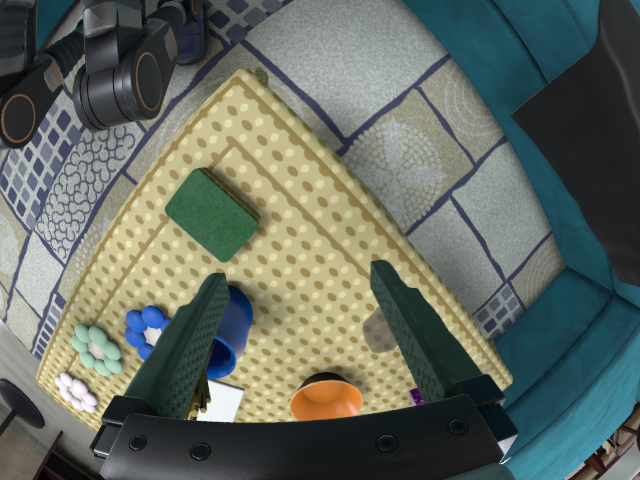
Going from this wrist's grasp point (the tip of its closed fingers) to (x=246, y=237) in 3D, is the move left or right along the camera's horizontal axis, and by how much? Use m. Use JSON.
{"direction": "left", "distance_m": 0.067}

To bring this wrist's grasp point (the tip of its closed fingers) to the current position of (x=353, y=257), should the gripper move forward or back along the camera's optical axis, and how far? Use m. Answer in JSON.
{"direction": "forward", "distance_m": 0.202}

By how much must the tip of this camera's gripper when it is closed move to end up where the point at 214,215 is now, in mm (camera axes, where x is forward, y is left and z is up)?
(139, 100, 49)

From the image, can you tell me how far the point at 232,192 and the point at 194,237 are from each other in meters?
0.065

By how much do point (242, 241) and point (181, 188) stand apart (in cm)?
8.9

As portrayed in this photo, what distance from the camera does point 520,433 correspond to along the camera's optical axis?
2.008 feet

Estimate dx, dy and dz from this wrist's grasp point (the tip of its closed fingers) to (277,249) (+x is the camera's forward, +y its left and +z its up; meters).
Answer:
(0.190, 0.039, 0.011)

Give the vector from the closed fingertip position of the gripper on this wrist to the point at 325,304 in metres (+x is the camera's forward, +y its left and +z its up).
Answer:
(0.218, -0.019, -0.061)

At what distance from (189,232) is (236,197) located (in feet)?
0.214

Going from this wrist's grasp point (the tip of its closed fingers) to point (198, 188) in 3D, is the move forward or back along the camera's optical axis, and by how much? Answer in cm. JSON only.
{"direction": "forward", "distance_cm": 12.9}

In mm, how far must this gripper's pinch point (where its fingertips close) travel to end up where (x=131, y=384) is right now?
106

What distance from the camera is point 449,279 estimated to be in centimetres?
88.3

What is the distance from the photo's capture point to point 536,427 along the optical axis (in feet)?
1.927

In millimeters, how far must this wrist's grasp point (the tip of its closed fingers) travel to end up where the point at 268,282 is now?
210

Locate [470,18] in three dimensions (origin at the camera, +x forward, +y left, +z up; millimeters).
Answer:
(473, -331, 488)

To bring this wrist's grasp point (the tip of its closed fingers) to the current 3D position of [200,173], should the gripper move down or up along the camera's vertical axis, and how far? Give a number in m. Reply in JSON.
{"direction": "up", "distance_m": 0.092}

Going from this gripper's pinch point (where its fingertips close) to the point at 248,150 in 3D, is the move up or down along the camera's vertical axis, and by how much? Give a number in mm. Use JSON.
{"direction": "up", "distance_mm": 123}

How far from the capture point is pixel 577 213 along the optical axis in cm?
63.8

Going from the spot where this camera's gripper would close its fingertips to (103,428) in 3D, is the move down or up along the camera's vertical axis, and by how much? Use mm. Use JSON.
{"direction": "down", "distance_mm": 28}

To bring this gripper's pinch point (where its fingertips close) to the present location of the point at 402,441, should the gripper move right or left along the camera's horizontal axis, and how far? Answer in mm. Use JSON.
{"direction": "right", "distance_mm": 28}
